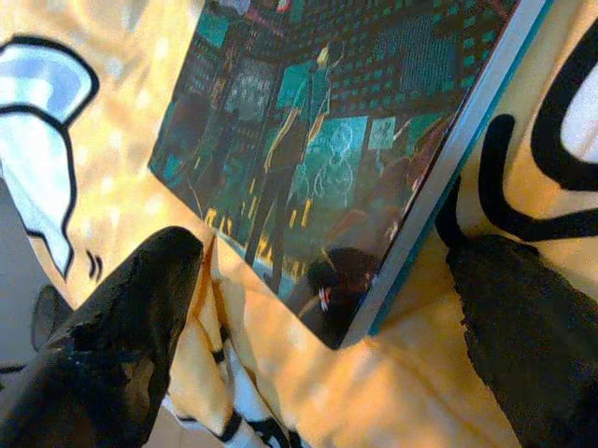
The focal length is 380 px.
The range from the camera to point (222, 260) is 15.2 cm.
The Euclidean distance from point (115, 74) to point (222, 260) measures 12.8 cm.
The picture puts point (115, 74) at a depth of 20.2 cm.
The vector from point (168, 321) to point (527, 175) has a length of 8.5 cm.
Point (583, 46) is at a depth of 7.3 cm.
